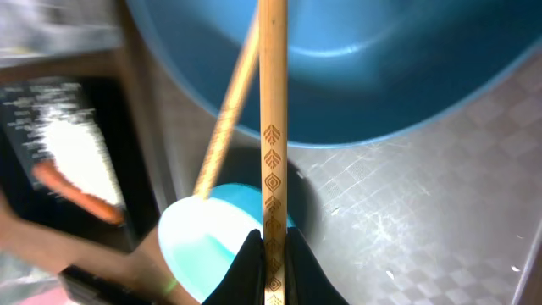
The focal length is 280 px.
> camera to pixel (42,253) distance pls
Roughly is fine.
The depth is 20 inches.
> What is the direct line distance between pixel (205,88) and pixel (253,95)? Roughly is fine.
Somewhere around 1 inch.
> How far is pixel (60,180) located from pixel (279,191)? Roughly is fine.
My estimate is 14 inches.
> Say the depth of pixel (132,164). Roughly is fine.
About 10 inches.
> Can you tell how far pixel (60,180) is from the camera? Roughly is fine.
About 13 inches.
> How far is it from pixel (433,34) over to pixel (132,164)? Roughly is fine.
approx 10 inches
